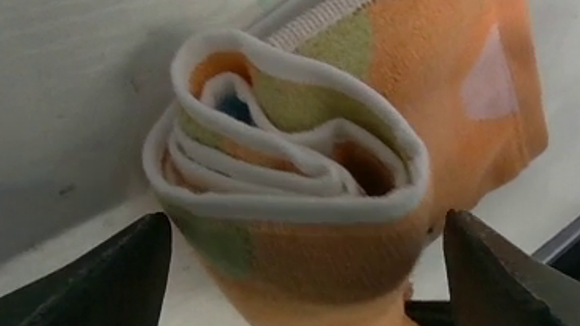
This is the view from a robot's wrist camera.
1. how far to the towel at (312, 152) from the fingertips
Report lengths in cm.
Close to 2.0 centimeters.
